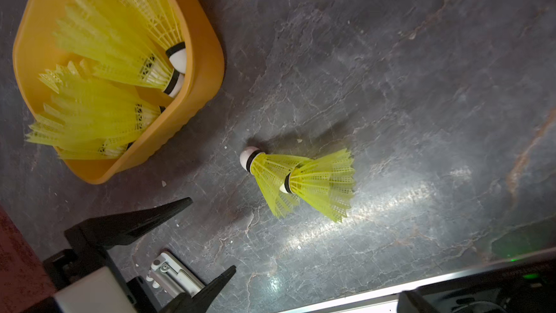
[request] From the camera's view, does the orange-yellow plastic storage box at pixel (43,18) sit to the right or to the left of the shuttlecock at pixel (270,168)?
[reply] left
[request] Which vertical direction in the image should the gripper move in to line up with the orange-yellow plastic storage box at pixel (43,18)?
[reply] up
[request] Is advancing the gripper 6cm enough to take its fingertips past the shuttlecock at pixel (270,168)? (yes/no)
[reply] no
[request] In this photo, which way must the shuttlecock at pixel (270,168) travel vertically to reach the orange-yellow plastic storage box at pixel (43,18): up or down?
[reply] up
